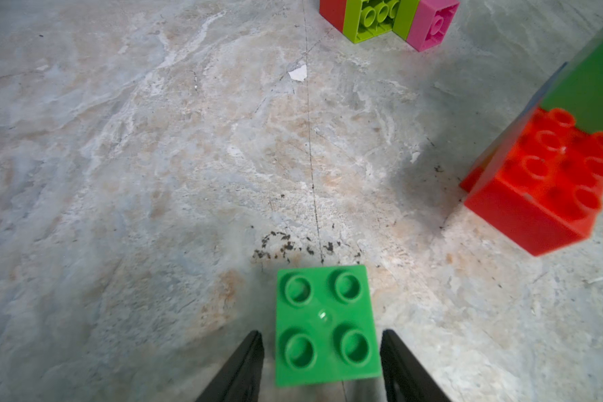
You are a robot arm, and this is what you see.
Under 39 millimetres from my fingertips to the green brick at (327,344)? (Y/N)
Y

